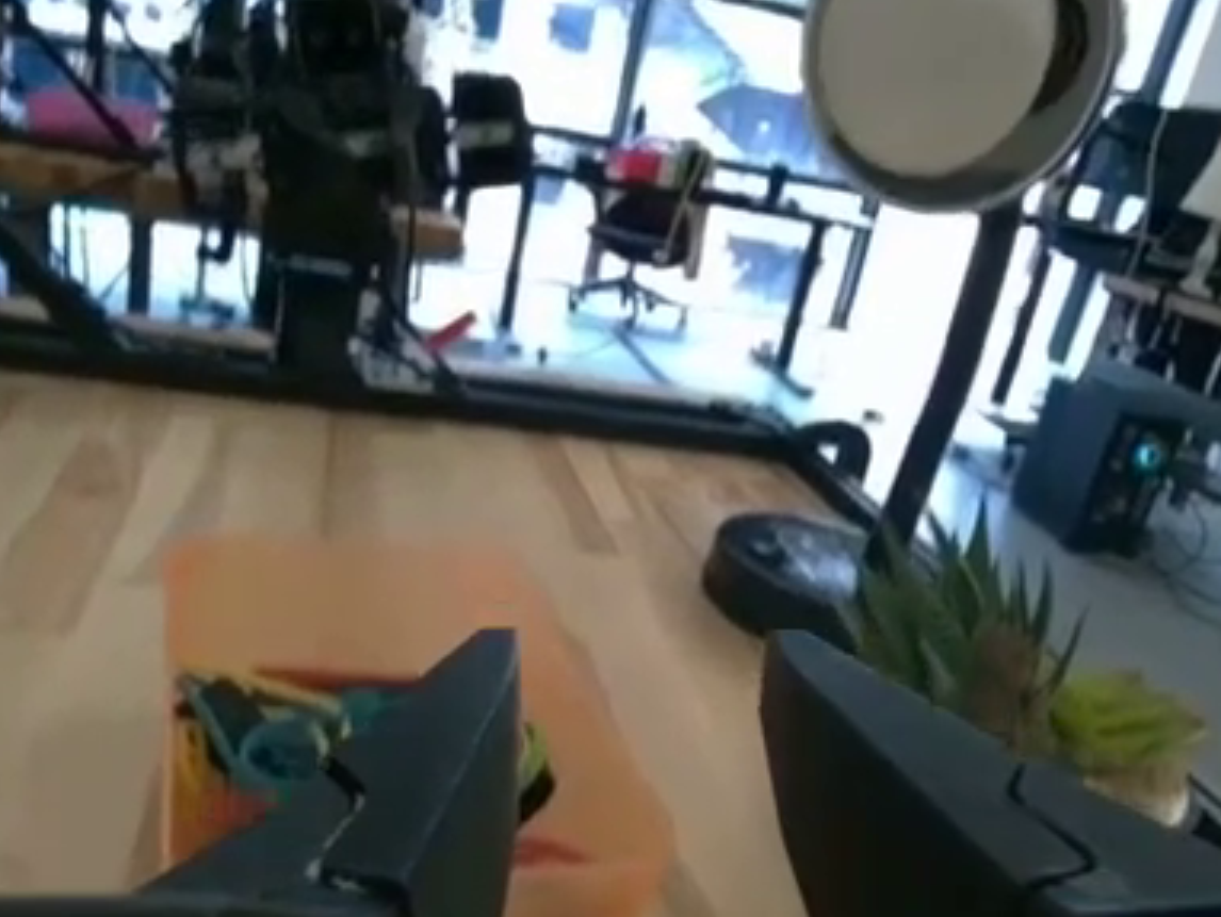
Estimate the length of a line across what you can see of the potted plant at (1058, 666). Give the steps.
Real span ≈ 12.1 cm
Endpoints: (879, 559), (1194, 748)
Apparent span = √((1194 − 879)² + (748 − 559)²) = 367 px
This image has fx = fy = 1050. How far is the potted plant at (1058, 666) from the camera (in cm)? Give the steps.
Distance = focal length × real span / apparent span = 1050 × 12.1 / 367 = 34.6 cm
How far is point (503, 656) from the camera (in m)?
0.095
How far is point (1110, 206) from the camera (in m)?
3.721
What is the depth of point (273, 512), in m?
0.558
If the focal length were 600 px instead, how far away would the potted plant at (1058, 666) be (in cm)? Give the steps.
Distance = focal length × real span / apparent span = 600 × 12.1 / 367 = 19.8 cm
